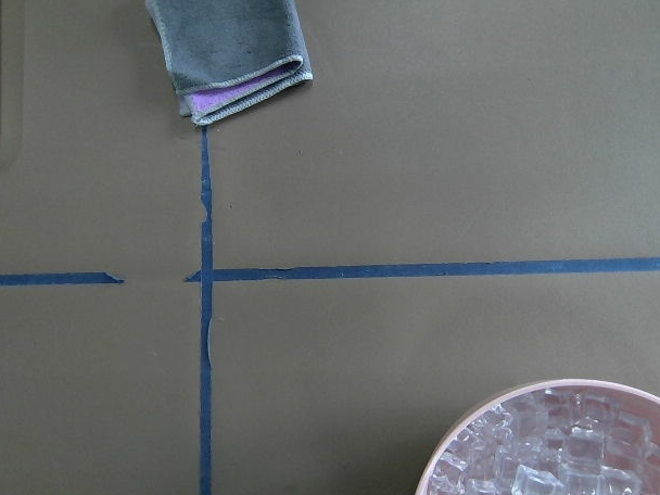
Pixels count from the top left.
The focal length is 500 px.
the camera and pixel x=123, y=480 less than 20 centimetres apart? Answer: no
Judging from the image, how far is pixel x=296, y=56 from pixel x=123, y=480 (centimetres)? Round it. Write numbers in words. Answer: thirty-eight centimetres
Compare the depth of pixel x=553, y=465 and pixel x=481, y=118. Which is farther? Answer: pixel x=481, y=118
